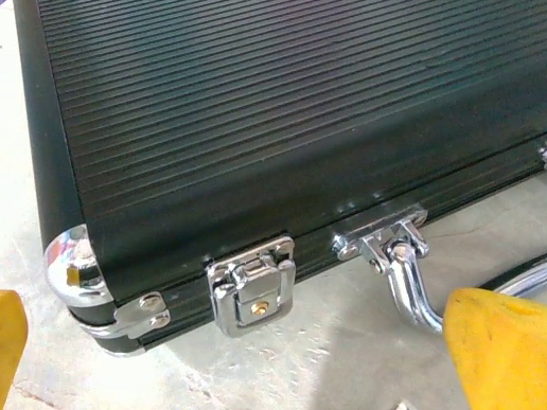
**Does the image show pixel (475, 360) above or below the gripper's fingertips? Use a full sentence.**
Pixel (475, 360) appears below the gripper's fingertips in the image.

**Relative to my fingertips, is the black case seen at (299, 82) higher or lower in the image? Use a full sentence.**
The black case seen at (299, 82) is higher in the image.

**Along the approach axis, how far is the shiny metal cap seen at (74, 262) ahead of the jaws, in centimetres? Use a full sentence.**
Along where the gripper points, the separation between its tips and the shiny metal cap seen at (74, 262) is 1.3 cm.

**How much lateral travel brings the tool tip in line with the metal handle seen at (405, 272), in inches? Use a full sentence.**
With respect to the gripper tips, the lateral displacement of the metal handle seen at (405, 272) is 2.2 in right.

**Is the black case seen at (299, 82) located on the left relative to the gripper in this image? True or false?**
False.

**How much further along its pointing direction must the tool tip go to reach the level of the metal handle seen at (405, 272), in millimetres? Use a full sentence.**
Measured along the approach axis, the fingertips are short of the metal handle seen at (405, 272) by 36 mm.

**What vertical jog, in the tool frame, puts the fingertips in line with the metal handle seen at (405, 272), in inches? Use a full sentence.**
In the gripper's own frame, the vertical correction needed to align with the metal handle seen at (405, 272) is 0.8 in down.

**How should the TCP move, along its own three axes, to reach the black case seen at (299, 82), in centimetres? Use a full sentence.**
Using the gripper's own axes, the move from the fingertips to the black case seen at (299, 82) is 2.4 cm right, 3.2 cm up and 7.3 cm forward.

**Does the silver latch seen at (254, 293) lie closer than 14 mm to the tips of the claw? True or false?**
False.

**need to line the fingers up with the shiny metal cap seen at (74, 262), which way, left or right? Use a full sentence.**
To bring the tool in line with the shiny metal cap seen at (74, 262), nudge it left.

